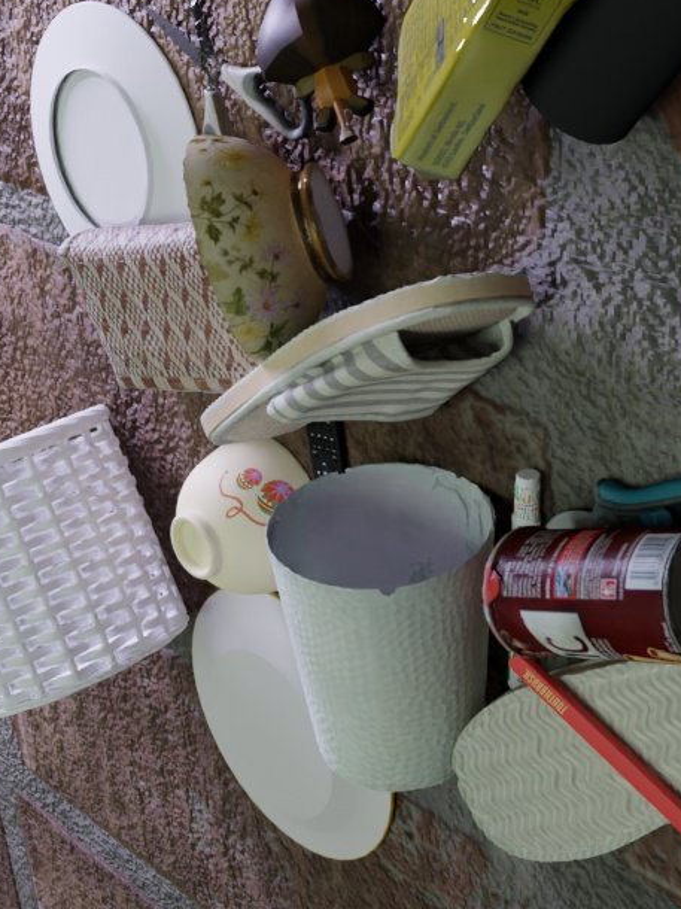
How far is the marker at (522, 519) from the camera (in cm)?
80.3
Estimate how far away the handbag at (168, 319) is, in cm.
94.7
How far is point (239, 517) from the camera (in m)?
0.923
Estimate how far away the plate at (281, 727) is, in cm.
104.8
